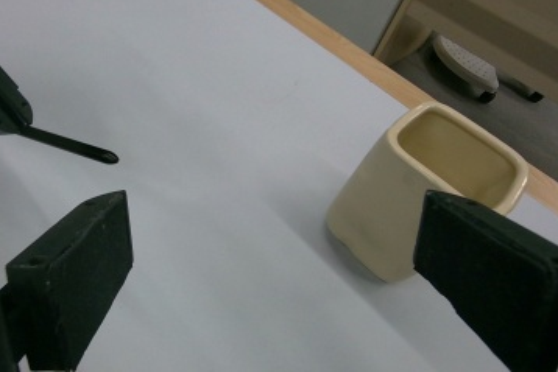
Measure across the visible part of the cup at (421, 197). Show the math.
True size ≈ 12.5 cm
Edges: (362, 260), (485, 130)
Apparent size = √((485 − 362)² + (260 − 130)²) = 179 px
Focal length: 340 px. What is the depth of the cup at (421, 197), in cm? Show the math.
Depth = focal length × true size ÷ apparent size = 340 × 12.5 ÷ 179 = 23.7 cm
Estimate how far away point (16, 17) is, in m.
0.374
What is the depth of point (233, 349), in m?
0.218
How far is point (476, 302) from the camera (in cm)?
7.8
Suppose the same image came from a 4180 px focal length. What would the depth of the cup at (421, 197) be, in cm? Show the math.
Depth = focal length × true size ÷ apparent size = 4180 × 12.5 ÷ 179 = 291.9 cm
